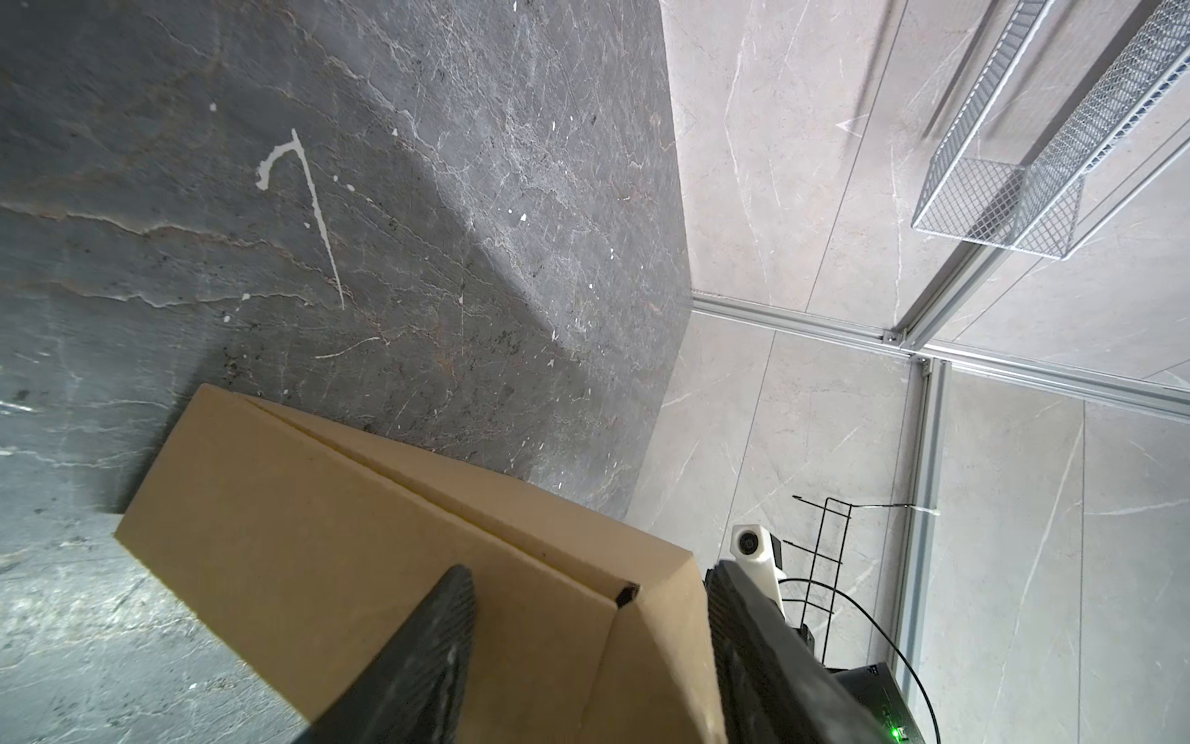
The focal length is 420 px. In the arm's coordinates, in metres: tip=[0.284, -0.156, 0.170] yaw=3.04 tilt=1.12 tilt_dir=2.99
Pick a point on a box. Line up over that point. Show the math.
Box: pixel (386, 547)
Where the gripper would land: (436, 520)
Gap right in the picture ≈ -0.011 m
Gap up in the picture ≈ -0.002 m
Picture right, in the arm's axes = (cos(yaw), sin(yaw)) = (cos(3.04), sin(3.04)) = (-0.995, 0.101)
Picture up, in the arm's axes = (-sin(yaw), cos(yaw)) = (-0.101, -0.995)
Move = gap right × picture right + gap up × picture up = -0.011 × (-0.995, 0.101) + (-0.002) × (-0.101, -0.995) = (0.011, 0.001) m
Target = tip + move = (0.284, -0.156) + (0.011, 0.001) = (0.295, -0.155) m
Distance to move = √(0.011² + 0.001²) = 0.011 m
Already lined up (within 0.02 m)? 0.011 < 0.02, so yes
